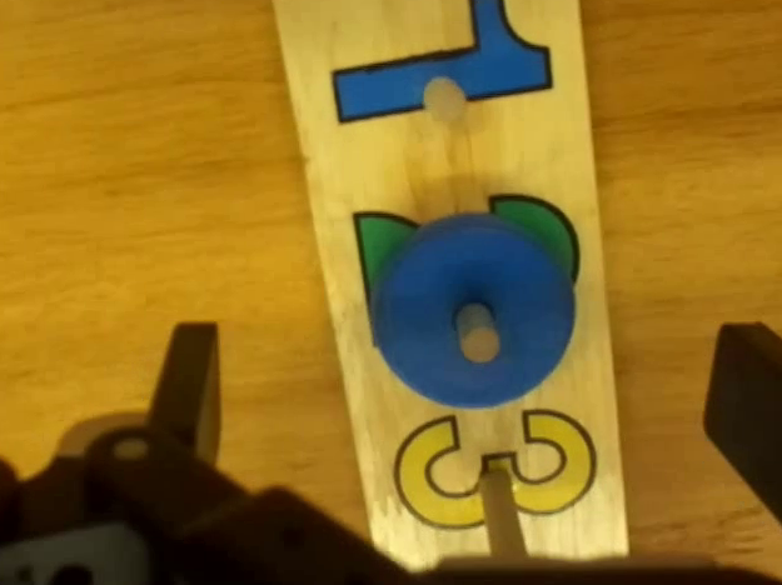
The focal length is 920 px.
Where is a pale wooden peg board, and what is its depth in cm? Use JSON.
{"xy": [373, 11], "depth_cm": 17.2}
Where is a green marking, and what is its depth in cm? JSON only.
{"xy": [534, 215], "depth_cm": 17.9}
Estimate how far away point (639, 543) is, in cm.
20.9
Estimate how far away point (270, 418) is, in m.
0.20
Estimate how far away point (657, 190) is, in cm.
18.3
